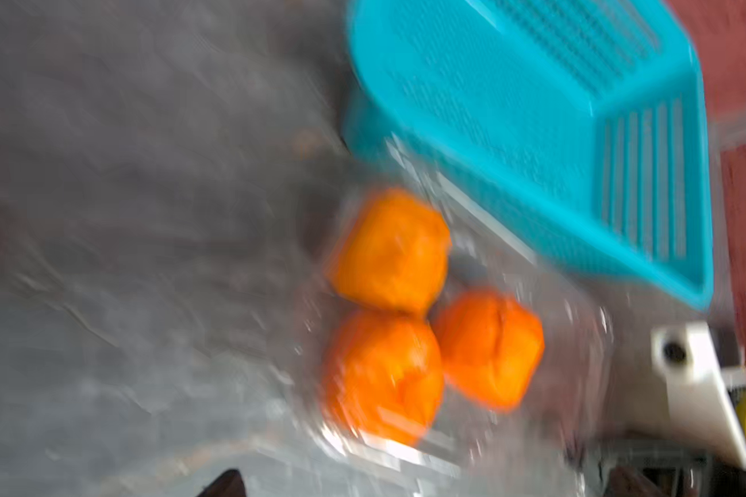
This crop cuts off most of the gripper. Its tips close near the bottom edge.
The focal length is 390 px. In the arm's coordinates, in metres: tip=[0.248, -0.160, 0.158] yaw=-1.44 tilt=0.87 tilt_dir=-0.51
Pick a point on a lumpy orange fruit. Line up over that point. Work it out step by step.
Lumpy orange fruit: pixel (387, 270)
Spot straight below the gripper: (269, 407)
Offset right in the image ≈ 0.043 m
Offset up in the image ≈ 0.070 m
Image right, in the arm's axes = (cos(yaw), sin(yaw)) = (cos(-1.44), sin(-1.44)) = (0.130, -0.991)
Image up, in the arm's axes = (-sin(yaw), cos(yaw)) = (0.991, 0.130)
Move = offset right × image right + offset up × image up = 0.043 × (0.130, -0.991) + 0.070 × (0.991, 0.130) = (0.075, -0.034) m
Target = tip + move = (0.248, -0.160) + (0.075, -0.034) = (0.323, -0.194) m
Distance to move = √(0.075² + (-0.034)²) = 0.082 m
Lined up to begin with (within 0.02 m)? 0.082 ≥ 0.02, so no
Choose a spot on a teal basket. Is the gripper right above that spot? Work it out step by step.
Teal basket: pixel (525, 61)
Spot straight below the gripper: (269, 407)
Offset right in the image ≈ 0.226 m
Offset up in the image ≈ 0.299 m
Image right, in the arm's axes = (cos(yaw), sin(yaw)) = (cos(-1.44), sin(-1.44)) = (0.130, -0.991)
Image up, in the arm's axes = (-sin(yaw), cos(yaw)) = (0.991, 0.130)
Move = offset right × image right + offset up × image up = 0.226 × (0.130, -0.991) + 0.299 × (0.991, 0.130) = (0.326, -0.185) m
Target = tip + move = (0.248, -0.160) + (0.326, -0.185) = (0.574, -0.345) m
Distance to move = √(0.326² + (-0.185)²) = 0.375 m
Lined up (within 0.02 m)? 0.375 ≥ 0.02, so no
